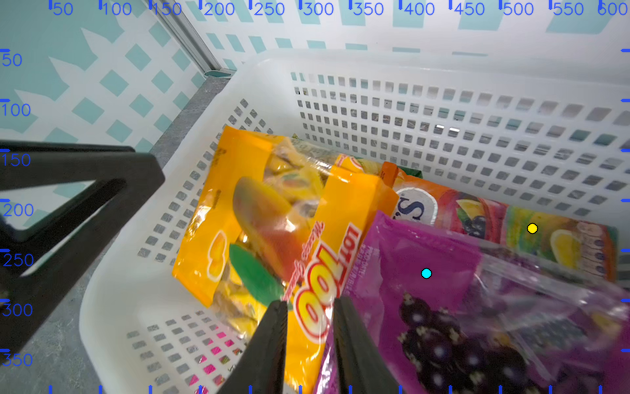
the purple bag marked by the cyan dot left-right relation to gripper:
right
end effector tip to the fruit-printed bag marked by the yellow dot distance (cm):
18.0
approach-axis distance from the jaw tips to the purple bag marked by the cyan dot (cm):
2.4
